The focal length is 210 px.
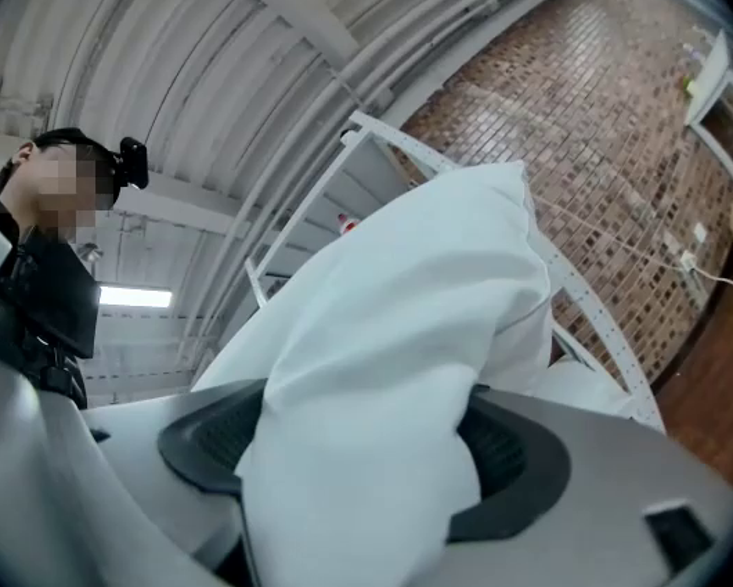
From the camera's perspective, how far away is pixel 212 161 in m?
1.279

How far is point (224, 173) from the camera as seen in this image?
1430 mm

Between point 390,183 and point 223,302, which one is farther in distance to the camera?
point 223,302

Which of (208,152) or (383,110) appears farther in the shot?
(383,110)

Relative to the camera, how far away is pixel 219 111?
1012 mm

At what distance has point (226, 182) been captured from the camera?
4.905 ft

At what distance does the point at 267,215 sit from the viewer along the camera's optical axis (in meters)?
1.595

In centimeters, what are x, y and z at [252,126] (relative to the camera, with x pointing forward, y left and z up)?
(126.3, 91.8, 135.6)

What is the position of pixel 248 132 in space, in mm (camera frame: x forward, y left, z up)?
(1280, 959, 1319)

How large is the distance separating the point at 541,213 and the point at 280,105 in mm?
2022

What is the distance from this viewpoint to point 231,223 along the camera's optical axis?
1.494 metres

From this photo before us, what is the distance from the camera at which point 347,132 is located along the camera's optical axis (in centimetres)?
80.0

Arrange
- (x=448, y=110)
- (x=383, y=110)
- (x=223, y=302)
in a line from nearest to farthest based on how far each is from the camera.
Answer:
(x=448, y=110), (x=383, y=110), (x=223, y=302)

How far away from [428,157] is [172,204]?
1653 millimetres

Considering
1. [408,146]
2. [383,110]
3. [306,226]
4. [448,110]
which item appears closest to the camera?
[408,146]

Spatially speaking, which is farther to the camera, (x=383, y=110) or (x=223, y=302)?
(x=223, y=302)

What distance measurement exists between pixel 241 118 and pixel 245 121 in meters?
0.042

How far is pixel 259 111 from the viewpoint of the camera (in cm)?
119.3

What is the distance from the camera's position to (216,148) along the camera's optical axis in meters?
1.223

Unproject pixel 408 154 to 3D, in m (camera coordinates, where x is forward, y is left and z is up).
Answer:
(0.689, -0.166, 0.520)

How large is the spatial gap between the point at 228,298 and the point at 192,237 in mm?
774

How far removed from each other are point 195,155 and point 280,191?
785 mm

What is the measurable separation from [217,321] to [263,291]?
7.215 ft
